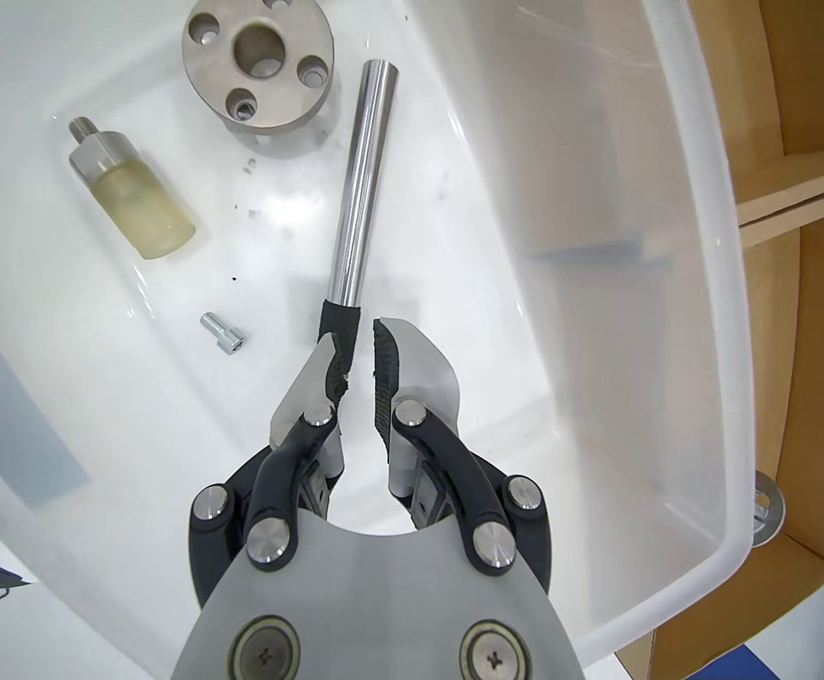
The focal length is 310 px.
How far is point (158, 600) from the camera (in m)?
0.182
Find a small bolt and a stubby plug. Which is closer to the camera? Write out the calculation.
Small bolt: pixel (222, 333), depth ~ 15.3 cm
Stubby plug: pixel (131, 192), depth ~ 12.3 cm
Depths: 12.3 < 15.3
Closer: stubby plug
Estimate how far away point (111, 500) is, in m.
0.165
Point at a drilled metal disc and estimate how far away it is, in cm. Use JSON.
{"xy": [258, 66], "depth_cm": 12.5}
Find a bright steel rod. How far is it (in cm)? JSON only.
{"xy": [360, 179], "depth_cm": 13.6}
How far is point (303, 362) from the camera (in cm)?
16.4
